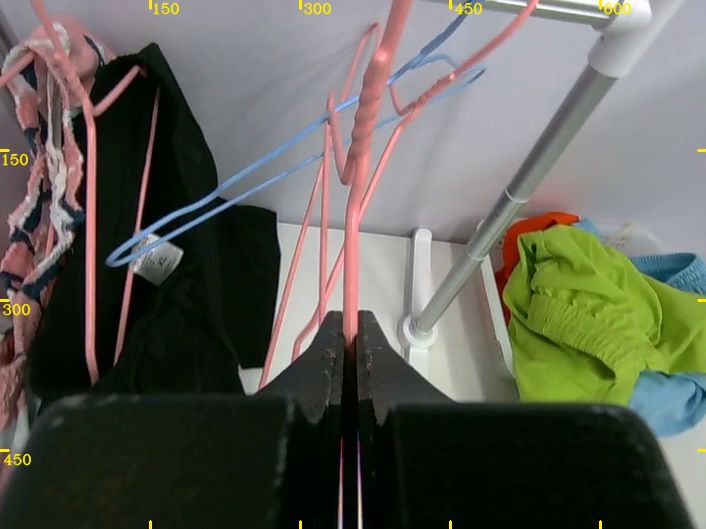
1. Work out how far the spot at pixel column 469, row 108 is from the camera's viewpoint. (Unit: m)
0.506
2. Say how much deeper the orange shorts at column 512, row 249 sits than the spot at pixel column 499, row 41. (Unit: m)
0.222
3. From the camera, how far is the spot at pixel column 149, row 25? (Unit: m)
0.413
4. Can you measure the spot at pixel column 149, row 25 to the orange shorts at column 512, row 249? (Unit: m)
0.529
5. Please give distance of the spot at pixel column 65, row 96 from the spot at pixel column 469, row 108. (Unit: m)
0.405
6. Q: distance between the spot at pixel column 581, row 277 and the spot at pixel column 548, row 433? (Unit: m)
0.545
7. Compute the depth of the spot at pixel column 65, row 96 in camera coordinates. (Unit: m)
0.312
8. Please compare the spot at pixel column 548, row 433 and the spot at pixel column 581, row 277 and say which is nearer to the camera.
spot at pixel column 548, row 433
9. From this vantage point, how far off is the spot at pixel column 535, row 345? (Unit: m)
0.533
